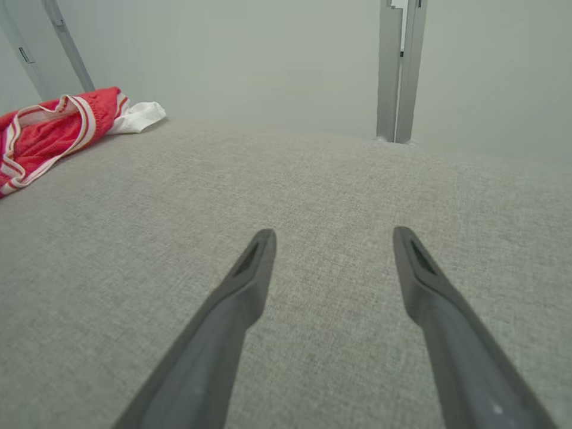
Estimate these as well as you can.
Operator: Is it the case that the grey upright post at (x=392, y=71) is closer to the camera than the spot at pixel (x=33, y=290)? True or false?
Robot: False.
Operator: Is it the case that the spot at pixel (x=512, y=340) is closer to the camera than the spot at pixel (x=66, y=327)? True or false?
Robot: True.
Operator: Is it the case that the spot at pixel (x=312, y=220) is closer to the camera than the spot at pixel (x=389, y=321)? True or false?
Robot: False.
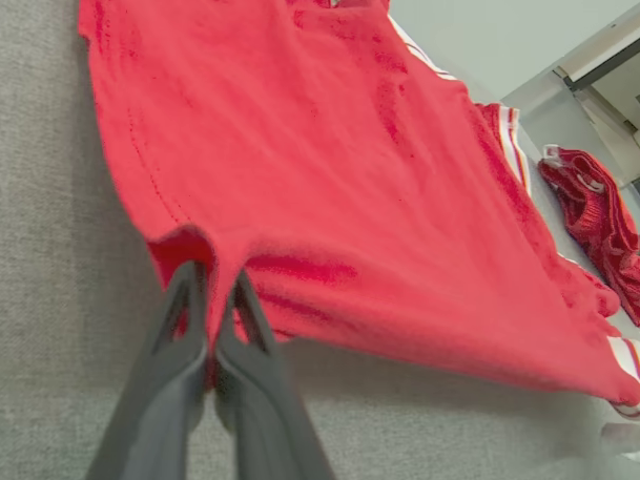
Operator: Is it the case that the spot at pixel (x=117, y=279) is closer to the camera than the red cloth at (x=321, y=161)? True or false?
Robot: True.
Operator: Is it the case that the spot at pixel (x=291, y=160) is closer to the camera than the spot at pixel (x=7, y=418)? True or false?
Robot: False.
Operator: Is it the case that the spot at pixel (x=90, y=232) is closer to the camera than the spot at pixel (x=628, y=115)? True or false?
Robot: True.
